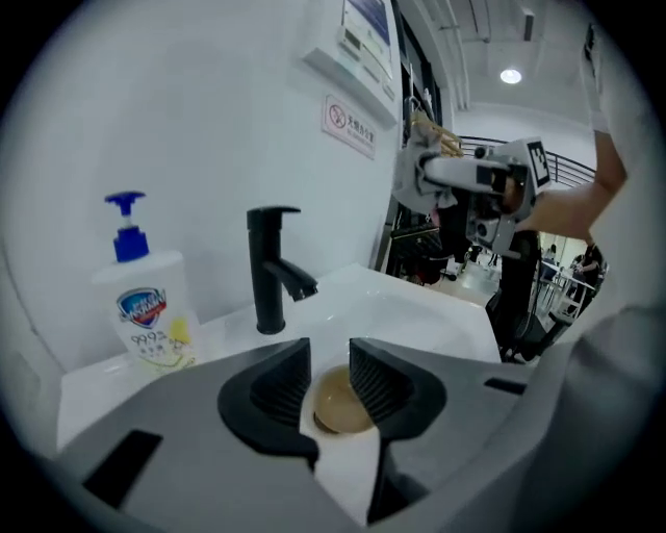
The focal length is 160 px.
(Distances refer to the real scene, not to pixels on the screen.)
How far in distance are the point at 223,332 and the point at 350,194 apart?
437 millimetres

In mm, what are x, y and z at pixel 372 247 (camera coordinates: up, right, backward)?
(64, 150, -570)

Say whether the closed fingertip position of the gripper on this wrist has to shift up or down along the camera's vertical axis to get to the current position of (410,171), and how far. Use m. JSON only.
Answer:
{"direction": "up", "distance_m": 0.147}

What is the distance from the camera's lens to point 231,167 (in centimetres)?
20.3

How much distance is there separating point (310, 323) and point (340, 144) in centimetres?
43.4

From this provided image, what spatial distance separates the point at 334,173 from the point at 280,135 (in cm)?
16.3

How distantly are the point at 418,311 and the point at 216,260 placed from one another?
409 mm

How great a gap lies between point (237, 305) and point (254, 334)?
92 millimetres

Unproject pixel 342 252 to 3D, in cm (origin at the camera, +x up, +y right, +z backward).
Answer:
(3.5, 3.2, -45.6)

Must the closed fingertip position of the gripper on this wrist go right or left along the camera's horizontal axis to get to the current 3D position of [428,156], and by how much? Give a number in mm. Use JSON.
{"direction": "right", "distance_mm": 89}

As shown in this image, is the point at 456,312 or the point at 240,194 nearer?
the point at 240,194

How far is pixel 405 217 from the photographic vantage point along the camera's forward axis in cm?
58.1

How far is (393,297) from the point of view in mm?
349

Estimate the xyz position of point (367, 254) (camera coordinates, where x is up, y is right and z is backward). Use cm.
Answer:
(3.6, 13.1, -56.0)

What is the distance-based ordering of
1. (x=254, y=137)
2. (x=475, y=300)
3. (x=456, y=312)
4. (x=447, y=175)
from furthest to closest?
(x=475, y=300) → (x=456, y=312) → (x=254, y=137) → (x=447, y=175)

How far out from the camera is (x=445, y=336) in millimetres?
265

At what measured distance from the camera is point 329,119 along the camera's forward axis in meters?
0.307

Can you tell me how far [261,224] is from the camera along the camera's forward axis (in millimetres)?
160

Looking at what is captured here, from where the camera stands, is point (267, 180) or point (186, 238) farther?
point (267, 180)

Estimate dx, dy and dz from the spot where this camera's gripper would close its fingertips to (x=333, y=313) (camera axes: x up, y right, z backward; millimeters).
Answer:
(-37, -5, -168)

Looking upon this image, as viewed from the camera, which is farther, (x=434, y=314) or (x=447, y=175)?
(x=434, y=314)

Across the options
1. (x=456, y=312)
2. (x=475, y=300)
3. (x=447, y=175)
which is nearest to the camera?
(x=447, y=175)

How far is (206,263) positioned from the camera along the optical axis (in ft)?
0.692

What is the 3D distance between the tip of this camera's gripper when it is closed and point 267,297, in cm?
12.5

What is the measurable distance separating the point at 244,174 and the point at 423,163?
0.857ft

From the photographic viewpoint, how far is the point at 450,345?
0.818 feet

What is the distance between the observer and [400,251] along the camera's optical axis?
570 mm
